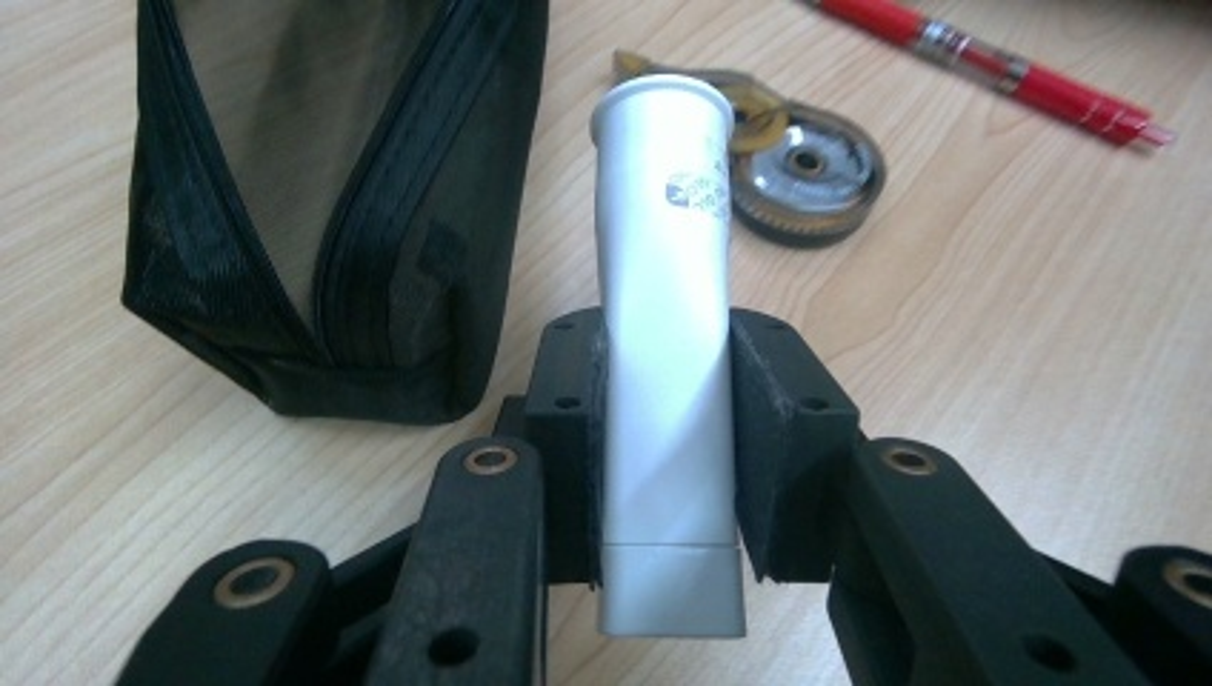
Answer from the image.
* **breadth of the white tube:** 1.8 centimeters.
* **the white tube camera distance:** 11.2 centimeters.
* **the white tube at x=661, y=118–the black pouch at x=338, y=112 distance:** 15.2 centimeters.
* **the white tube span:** 9.5 centimeters.
